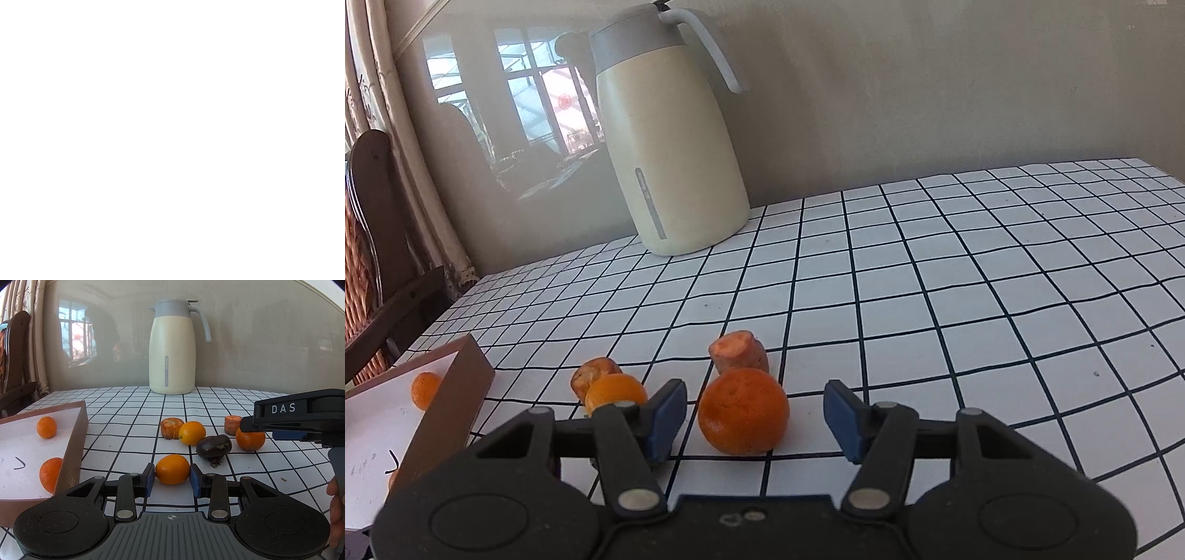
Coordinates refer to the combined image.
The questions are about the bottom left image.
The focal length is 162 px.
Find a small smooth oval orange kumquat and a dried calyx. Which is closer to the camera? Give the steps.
Small smooth oval orange kumquat: at (172, 469), depth: about 13.6 cm
Dried calyx: at (213, 446), depth: about 17.3 cm
Depths: 13.6 < 17.3
Closer: small smooth oval orange kumquat
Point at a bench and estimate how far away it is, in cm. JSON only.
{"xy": [133, 418], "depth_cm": 29.7}
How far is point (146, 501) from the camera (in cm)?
13.8
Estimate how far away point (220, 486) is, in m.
0.08
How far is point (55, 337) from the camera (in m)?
0.45
